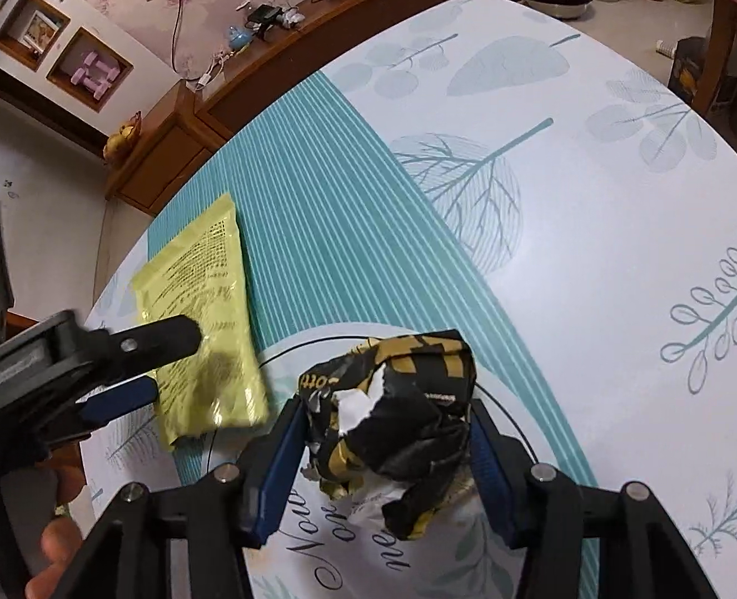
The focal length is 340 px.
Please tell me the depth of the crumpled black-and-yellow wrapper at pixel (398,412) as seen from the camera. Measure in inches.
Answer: 3.5 in from the camera.
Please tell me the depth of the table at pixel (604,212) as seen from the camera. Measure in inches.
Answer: 4.8 in from the camera.
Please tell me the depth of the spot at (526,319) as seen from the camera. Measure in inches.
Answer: 5.0 in from the camera.
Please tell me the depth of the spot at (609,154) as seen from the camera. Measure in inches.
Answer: 4.9 in from the camera.
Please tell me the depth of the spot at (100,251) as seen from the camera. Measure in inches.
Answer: 77.4 in from the camera.
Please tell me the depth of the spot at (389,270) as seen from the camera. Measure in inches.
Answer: 6.3 in from the camera.
